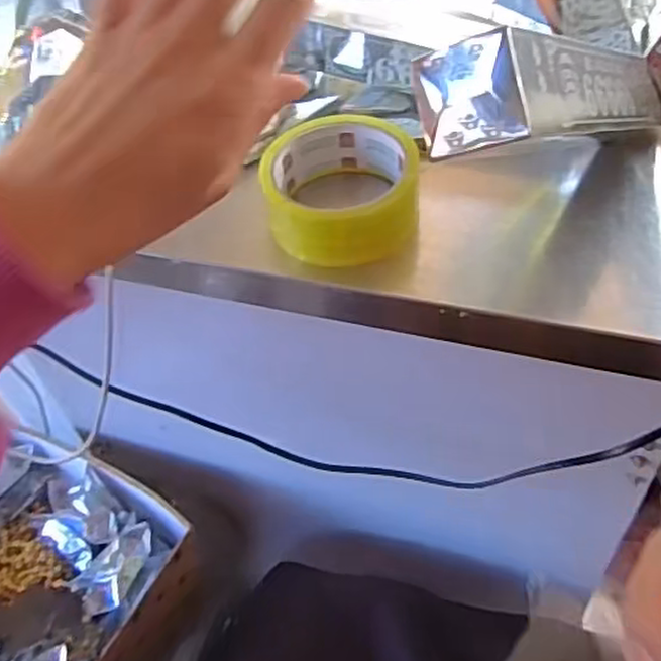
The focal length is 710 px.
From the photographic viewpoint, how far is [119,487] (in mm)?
683

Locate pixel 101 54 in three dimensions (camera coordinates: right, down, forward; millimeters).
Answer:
(-83, -101, 242)

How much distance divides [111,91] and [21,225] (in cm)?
5.6

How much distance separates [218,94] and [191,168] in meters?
0.03

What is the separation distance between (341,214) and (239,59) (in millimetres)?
150

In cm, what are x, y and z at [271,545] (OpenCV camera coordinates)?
(-6.7, 23.2, 86.4)

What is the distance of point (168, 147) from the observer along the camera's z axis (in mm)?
235

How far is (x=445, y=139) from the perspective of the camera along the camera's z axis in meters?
0.26

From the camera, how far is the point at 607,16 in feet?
1.23

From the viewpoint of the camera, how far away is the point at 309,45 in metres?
0.47

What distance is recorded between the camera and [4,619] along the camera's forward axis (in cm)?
65.3

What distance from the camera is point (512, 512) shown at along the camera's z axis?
0.81 m

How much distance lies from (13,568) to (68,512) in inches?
2.88

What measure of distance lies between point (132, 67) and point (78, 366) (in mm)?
286

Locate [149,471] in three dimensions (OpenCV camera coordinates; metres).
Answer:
(-0.190, 0.137, 0.783)

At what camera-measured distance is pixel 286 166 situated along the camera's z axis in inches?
16.29

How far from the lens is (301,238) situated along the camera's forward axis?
38.8cm
